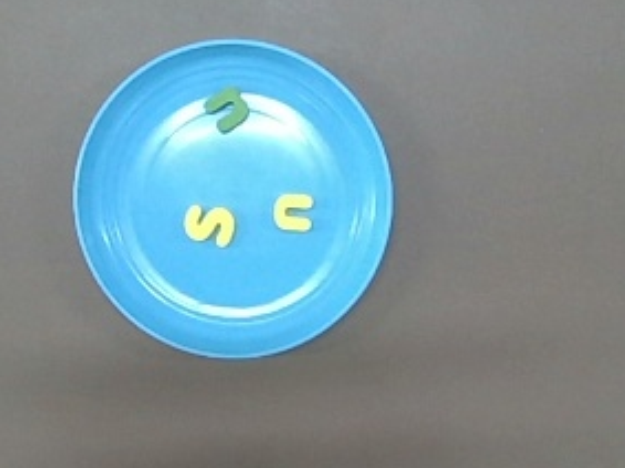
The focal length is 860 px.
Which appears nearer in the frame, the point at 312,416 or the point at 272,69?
the point at 272,69

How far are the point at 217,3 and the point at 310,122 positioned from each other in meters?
0.095

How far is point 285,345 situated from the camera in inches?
21.36

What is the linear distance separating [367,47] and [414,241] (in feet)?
0.419

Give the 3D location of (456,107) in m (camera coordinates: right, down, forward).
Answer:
(0.091, -0.081, 0.556)

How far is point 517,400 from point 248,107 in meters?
0.263

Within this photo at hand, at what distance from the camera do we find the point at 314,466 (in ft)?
1.876

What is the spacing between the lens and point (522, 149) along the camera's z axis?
56.0 cm

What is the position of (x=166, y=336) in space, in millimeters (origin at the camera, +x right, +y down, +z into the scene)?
(-93, 66, 541)

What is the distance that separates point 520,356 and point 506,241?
7.8 centimetres

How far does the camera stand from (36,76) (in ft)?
1.784

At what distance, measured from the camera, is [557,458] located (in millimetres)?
578

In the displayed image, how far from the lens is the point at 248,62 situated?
53.4 cm

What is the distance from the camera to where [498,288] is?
56.7cm

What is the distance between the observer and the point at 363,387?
0.569m

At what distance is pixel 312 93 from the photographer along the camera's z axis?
1.763 ft

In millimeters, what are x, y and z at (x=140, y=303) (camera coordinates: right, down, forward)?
(-110, 45, 543)

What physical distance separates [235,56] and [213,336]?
6.94 inches

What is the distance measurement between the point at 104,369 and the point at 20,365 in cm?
5.6
